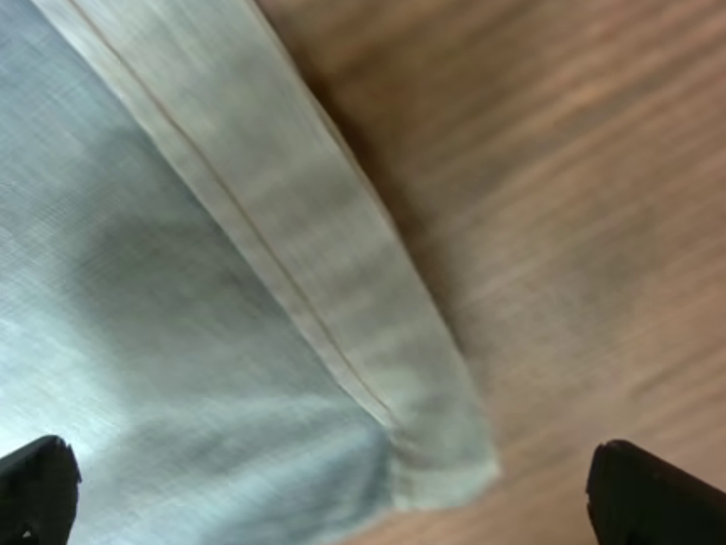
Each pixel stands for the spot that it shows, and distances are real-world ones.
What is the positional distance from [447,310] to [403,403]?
0.124 ft

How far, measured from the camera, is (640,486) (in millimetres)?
83

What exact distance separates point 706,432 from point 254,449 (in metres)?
0.16

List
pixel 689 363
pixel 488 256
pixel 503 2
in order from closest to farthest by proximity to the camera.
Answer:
pixel 503 2 < pixel 488 256 < pixel 689 363

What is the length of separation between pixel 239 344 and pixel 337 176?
0.06 meters

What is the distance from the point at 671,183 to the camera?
0.16 metres

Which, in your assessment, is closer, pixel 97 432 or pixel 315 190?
pixel 315 190

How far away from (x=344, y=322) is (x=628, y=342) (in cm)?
9.1

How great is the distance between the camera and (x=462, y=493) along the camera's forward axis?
206 millimetres

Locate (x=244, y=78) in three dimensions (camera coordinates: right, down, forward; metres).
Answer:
(-0.030, -0.049, 0.136)

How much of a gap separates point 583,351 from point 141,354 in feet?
0.46

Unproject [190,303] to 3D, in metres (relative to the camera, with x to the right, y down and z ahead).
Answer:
(-0.052, 0.009, 0.161)

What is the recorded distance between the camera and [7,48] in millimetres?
128

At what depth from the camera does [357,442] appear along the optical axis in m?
0.19

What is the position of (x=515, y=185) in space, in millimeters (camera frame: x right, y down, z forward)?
(42, -24, 153)

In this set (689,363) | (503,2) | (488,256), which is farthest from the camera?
(689,363)

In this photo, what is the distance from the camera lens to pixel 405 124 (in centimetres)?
14.3

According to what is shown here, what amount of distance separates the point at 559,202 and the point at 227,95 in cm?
9.5

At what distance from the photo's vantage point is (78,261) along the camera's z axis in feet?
0.50

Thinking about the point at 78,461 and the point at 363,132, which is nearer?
the point at 363,132

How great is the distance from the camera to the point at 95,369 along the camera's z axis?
168mm

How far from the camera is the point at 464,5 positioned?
0.13m
